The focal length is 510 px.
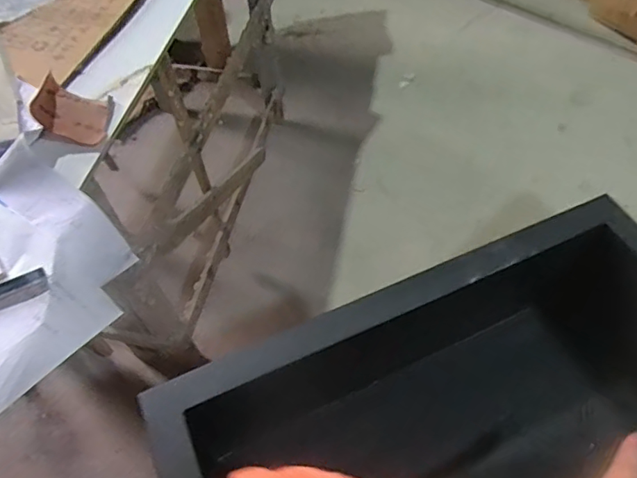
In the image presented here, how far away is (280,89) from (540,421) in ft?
5.242

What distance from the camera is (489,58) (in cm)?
215.9

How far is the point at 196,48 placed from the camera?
193.6cm

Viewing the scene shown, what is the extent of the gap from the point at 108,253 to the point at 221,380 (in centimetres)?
36.0

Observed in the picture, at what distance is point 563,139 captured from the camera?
6.059 ft

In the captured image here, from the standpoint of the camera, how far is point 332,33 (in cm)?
217.1

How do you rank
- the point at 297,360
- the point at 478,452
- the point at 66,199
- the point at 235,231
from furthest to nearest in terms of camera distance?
the point at 235,231 → the point at 66,199 → the point at 478,452 → the point at 297,360

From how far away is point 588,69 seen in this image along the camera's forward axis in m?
2.147

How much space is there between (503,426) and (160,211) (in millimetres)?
770

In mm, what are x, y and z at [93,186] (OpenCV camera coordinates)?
(-362, -84, 846)

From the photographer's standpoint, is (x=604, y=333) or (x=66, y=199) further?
(x=66, y=199)

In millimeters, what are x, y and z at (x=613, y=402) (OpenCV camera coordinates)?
(324, 180, 553)

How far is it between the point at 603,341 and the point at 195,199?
0.925m

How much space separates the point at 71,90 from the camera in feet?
2.960

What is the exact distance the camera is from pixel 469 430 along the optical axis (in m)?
0.566

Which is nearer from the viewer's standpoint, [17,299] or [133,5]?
[17,299]

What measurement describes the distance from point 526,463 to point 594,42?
2165 millimetres

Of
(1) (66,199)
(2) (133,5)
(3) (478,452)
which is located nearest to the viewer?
(3) (478,452)

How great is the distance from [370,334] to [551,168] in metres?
1.454

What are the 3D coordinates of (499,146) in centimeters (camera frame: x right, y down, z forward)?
(64.3, -32.9, 180.4)

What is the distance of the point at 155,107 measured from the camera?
6.470 feet

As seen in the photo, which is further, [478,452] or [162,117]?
[162,117]

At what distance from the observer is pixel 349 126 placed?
2.159 metres
